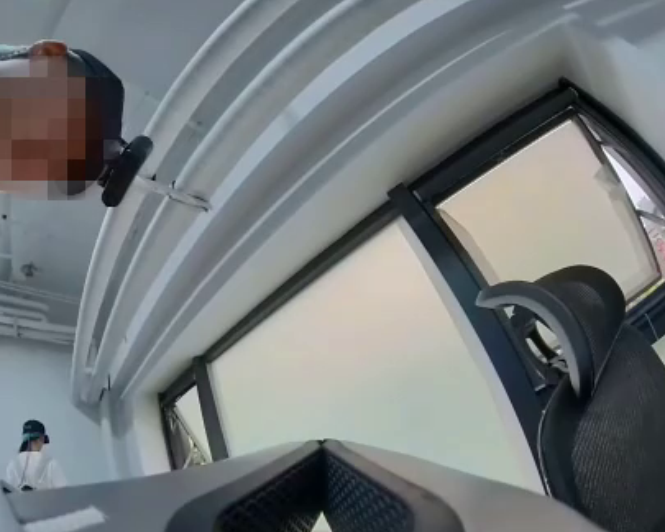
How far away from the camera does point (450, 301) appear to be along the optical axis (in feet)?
2.840

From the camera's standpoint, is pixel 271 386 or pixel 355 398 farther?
pixel 271 386

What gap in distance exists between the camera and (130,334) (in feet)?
4.724

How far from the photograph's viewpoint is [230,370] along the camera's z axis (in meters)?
1.459

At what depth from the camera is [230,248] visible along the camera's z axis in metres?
1.178

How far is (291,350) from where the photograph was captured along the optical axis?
1.220 metres

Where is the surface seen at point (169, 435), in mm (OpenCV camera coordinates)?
(-1528, 1493, 1690)

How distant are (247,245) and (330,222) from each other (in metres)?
0.375

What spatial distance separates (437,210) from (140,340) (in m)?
2.079

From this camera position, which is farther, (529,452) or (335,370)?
(335,370)

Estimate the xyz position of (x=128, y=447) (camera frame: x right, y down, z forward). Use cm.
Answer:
(-209.8, 171.0, 163.9)

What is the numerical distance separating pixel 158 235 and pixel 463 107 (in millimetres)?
1302

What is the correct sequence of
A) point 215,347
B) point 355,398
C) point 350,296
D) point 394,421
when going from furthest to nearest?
1. point 215,347
2. point 350,296
3. point 355,398
4. point 394,421

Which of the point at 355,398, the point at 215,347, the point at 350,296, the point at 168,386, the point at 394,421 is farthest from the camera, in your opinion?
the point at 168,386

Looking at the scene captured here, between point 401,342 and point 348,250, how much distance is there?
1.566 ft

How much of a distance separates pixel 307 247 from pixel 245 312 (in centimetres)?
57.5

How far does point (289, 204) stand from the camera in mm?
978

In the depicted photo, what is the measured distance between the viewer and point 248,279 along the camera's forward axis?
44.92 inches

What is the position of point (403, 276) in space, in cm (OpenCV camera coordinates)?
(29.0, 3.9, 101.2)

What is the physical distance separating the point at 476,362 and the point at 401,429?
386 mm

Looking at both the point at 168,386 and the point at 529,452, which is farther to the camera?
the point at 168,386

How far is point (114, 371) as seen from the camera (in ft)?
5.637

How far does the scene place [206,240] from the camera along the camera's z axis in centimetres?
116.0
